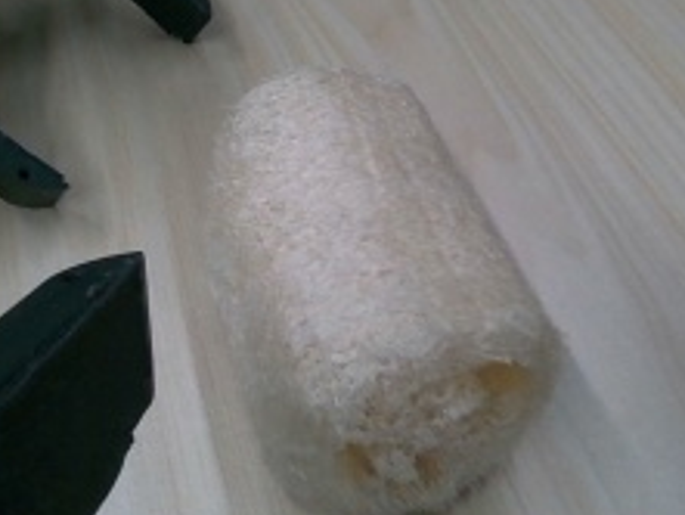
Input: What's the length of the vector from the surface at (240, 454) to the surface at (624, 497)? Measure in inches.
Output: 3.6 inches.
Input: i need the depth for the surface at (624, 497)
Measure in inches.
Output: 6.1 inches.
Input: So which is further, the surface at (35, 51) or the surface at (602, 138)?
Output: The surface at (35, 51).
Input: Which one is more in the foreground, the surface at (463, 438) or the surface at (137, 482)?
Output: The surface at (463, 438).
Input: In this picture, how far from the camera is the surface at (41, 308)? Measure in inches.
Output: 3.0 inches.
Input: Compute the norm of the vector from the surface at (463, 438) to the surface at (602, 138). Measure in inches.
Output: 4.7 inches.
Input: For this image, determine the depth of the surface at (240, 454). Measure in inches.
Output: 6.7 inches.
